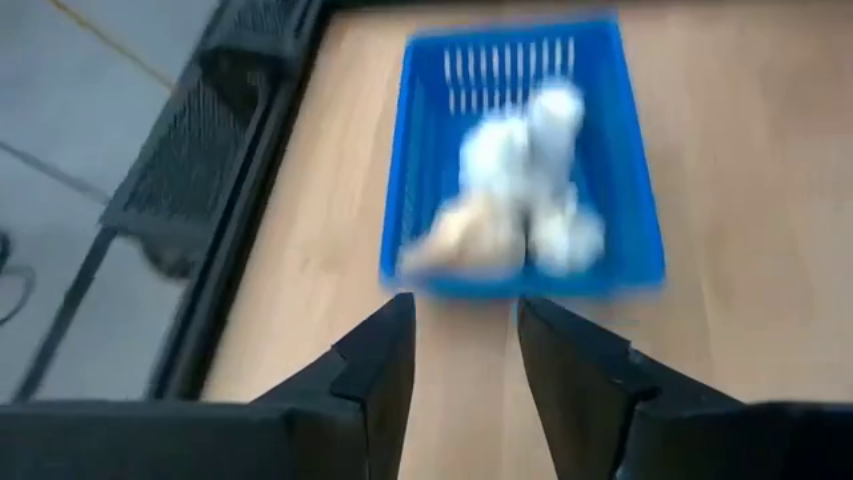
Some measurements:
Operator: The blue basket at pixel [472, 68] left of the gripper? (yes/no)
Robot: no
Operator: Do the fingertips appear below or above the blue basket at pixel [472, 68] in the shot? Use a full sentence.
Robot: The fingertips appear below the blue basket at pixel [472, 68] in the shot.
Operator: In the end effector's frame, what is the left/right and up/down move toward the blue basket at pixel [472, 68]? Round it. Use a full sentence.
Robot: The sideways and vertical offset from the gripper's axis to the blue basket at pixel [472, 68] is 1 cm to the right and 7 cm up.
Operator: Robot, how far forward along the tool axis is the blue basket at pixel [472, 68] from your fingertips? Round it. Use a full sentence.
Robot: The along-axis distance from the fingertips to the blue basket at pixel [472, 68] works out to 18 cm.
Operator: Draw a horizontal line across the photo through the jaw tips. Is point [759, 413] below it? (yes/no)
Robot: Yes.
